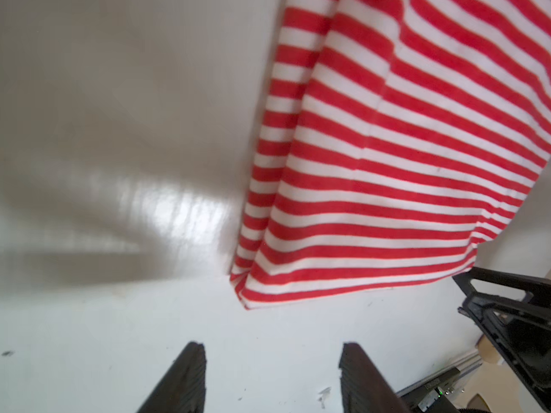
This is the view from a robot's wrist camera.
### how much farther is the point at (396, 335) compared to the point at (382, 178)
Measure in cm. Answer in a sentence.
Behind the point at (382, 178), at a greater camera distance, sits the point at (396, 335), by 15.0 centimetres.

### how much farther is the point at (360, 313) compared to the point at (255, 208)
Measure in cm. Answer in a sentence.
Behind the point at (255, 208), at a greater camera distance, sits the point at (360, 313), by 10.2 centimetres.

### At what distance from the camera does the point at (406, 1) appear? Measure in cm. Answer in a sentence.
The point at (406, 1) sits 8.6 centimetres from the camera.

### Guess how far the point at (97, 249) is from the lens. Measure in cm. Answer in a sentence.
Judging by eye, the point at (97, 249) is 9.7 centimetres from the camera.

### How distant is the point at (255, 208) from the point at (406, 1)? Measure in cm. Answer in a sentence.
The distance from the point at (406, 1) to the point at (255, 208) is 8.3 centimetres.

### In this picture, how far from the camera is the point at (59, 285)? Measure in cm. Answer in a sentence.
The point at (59, 285) lies at roughly 9.6 centimetres from the camera.

